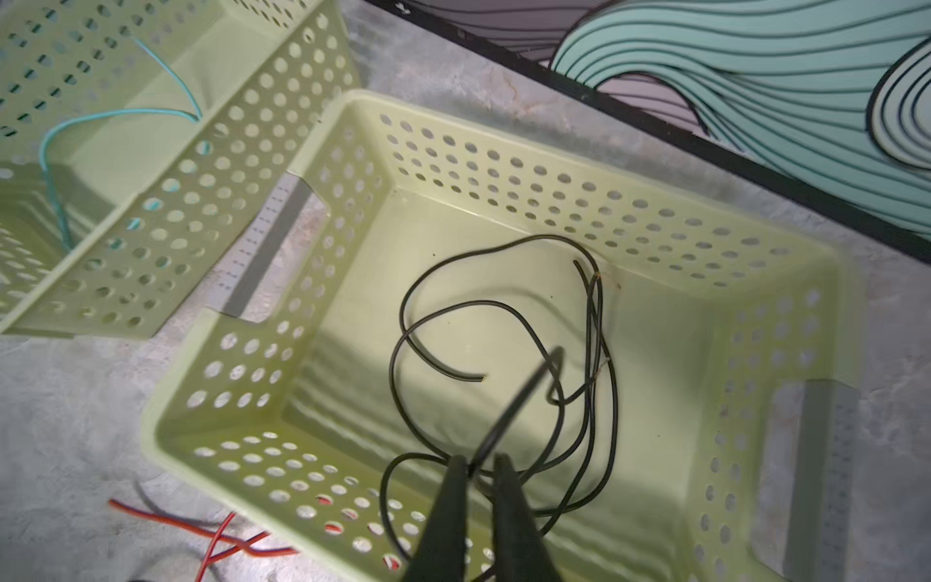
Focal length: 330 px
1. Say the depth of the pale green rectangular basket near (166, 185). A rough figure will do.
Maybe 210 millimetres.
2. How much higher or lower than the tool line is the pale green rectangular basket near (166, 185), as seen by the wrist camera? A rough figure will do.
Roughly 49 millimetres up.
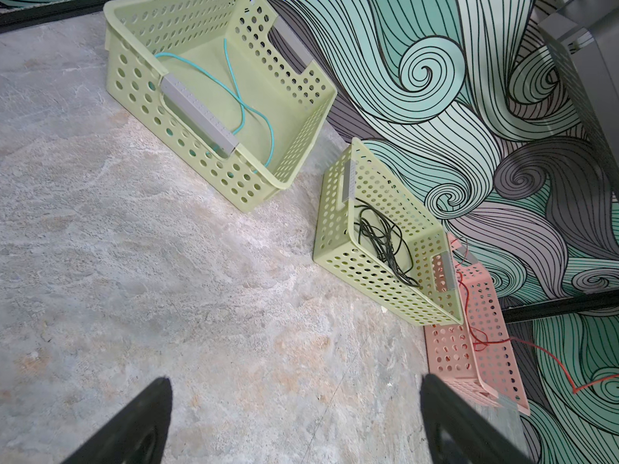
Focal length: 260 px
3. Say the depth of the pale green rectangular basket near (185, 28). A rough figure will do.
Maybe 331 millimetres.
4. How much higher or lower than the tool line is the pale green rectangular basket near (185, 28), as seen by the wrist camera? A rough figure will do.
Roughly 162 millimetres up.
